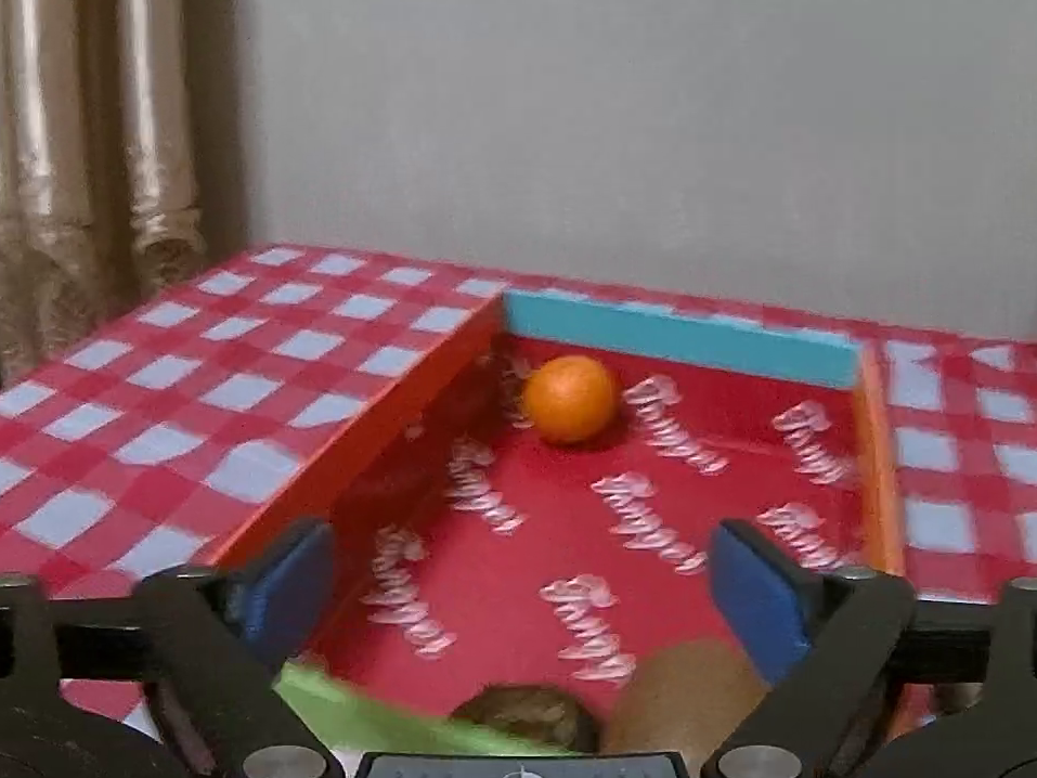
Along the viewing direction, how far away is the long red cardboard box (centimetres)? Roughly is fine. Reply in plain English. I'd estimate 30 cm.
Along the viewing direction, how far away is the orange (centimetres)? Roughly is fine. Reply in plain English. I'd estimate 33 cm.
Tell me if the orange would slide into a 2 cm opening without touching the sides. no
